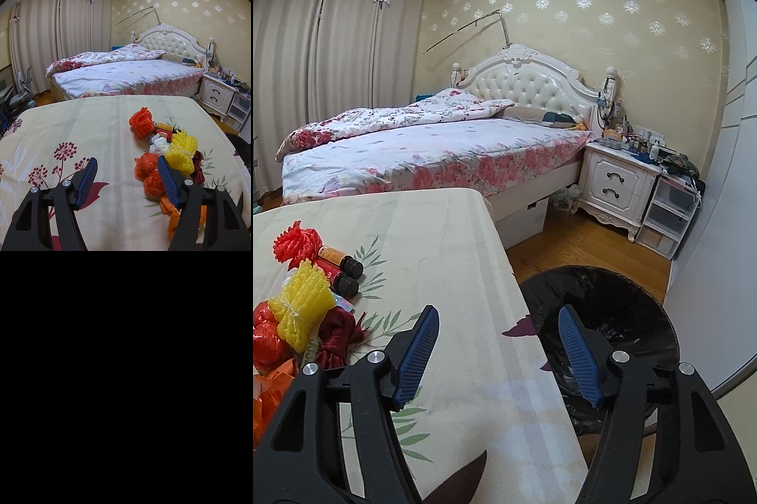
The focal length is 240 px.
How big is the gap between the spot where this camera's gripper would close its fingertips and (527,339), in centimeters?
7.9

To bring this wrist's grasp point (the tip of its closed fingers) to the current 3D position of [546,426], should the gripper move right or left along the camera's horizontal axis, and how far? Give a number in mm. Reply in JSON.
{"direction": "right", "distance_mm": 32}

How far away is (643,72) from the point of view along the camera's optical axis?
47.93 inches

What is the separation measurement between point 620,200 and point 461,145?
1.14m

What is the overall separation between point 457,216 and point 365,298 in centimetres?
18.4

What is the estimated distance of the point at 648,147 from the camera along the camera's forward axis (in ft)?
4.55

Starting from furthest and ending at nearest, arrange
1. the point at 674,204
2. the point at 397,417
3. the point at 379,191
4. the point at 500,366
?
the point at 674,204 > the point at 379,191 > the point at 500,366 > the point at 397,417

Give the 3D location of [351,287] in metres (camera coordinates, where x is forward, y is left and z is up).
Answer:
(0.203, 0.154, -0.036)

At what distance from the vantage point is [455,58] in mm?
2168

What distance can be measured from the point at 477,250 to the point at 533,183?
3.192 ft

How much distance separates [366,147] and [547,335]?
882mm

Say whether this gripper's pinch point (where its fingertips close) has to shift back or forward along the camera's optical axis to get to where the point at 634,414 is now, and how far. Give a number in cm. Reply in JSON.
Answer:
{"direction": "back", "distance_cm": 8.1}

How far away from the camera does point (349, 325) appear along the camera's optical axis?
0.533 feet

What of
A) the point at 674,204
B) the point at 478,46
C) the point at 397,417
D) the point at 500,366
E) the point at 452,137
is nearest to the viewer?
the point at 397,417

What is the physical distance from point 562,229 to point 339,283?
148.5 cm

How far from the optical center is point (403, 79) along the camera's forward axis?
224.5 centimetres

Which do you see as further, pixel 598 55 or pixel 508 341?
pixel 598 55

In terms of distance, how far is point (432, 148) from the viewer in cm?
75.7

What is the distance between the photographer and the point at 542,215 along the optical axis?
4.694ft

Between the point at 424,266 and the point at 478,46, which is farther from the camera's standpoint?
the point at 478,46

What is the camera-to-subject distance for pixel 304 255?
0.657ft

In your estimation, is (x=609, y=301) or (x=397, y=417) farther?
(x=609, y=301)

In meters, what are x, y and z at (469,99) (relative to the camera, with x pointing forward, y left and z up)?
(1.979, 0.339, 1.490)

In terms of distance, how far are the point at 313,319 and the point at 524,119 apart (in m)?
1.83

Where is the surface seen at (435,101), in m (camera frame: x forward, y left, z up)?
(1.950, 0.678, 1.486)

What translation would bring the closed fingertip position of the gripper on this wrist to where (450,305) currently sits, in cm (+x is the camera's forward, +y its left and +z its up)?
(8.8, 5.0, -1.5)

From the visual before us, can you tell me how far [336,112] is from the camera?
5.998 ft
